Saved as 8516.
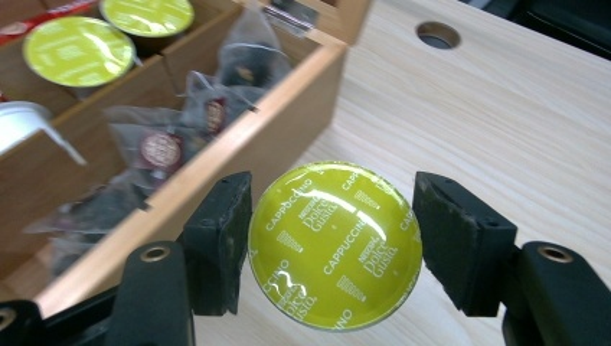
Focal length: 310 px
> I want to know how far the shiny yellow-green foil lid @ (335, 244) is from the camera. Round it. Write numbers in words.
eight centimetres
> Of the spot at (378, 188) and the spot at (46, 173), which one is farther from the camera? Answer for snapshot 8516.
the spot at (46, 173)
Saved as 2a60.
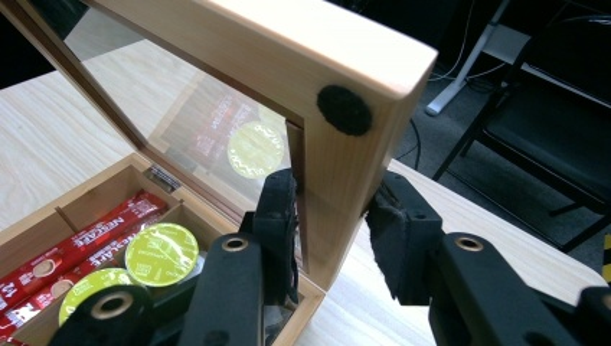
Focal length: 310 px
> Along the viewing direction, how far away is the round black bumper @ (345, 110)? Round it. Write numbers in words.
six centimetres
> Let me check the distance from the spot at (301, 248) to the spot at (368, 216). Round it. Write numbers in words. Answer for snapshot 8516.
two centimetres
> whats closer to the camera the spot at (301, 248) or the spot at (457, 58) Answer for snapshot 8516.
the spot at (301, 248)
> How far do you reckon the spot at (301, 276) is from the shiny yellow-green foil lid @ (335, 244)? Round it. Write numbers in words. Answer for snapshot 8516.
one centimetre
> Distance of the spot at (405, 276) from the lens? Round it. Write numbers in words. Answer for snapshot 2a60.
eight centimetres
